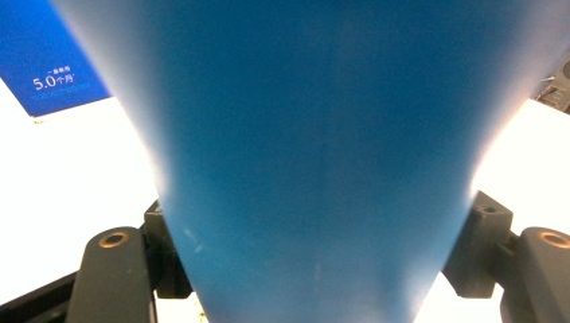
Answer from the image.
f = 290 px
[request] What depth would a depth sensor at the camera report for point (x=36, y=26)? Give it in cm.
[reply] 24.4cm
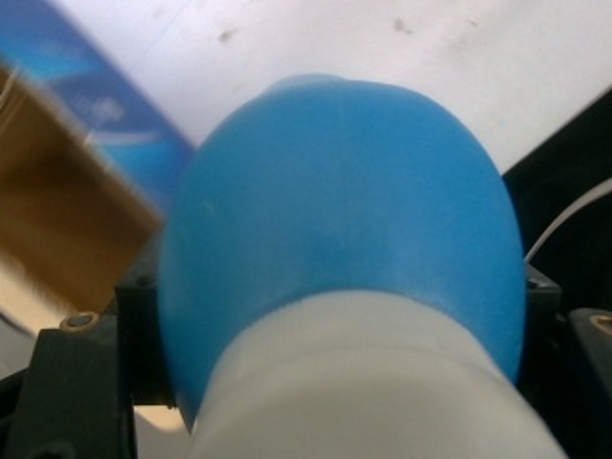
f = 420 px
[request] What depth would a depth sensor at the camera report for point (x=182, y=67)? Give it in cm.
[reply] 35.0cm
